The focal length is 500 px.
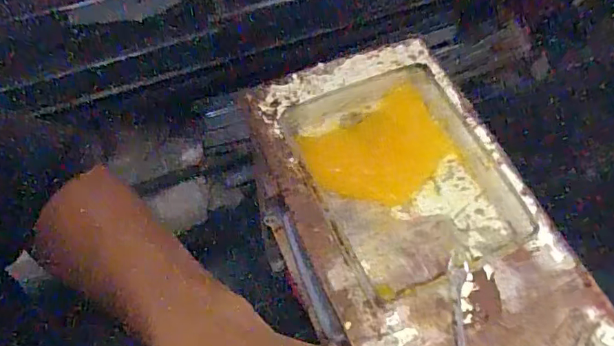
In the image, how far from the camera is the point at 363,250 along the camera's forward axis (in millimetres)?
797

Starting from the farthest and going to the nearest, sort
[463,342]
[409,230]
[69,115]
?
[69,115] → [409,230] → [463,342]

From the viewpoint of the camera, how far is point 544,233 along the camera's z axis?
819 millimetres

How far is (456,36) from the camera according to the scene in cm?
92.4

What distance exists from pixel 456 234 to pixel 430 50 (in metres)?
0.377

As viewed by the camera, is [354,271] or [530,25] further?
[530,25]

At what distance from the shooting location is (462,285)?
0.750 m

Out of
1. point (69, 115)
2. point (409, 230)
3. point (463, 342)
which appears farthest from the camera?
point (69, 115)

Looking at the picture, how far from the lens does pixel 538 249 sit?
800 mm

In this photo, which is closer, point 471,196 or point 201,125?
point 471,196

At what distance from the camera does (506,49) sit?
0.974 m

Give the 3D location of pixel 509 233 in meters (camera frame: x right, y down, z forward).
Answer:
(0.329, 0.098, 0.807)

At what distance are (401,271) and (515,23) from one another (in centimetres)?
48.9

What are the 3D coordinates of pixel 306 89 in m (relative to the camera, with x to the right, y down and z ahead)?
(-0.001, -0.161, 0.954)

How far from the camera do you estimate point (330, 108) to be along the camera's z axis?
0.864m

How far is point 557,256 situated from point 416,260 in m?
0.229

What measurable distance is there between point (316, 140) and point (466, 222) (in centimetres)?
28.6

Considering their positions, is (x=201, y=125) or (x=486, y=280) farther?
(x=201, y=125)

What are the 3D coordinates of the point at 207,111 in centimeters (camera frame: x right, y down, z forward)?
(-18.3, -11.3, 91.0)

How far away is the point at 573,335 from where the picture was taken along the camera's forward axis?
74.4cm

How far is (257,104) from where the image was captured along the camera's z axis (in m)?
0.905

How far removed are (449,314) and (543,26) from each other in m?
0.555

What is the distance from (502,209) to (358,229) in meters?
0.240
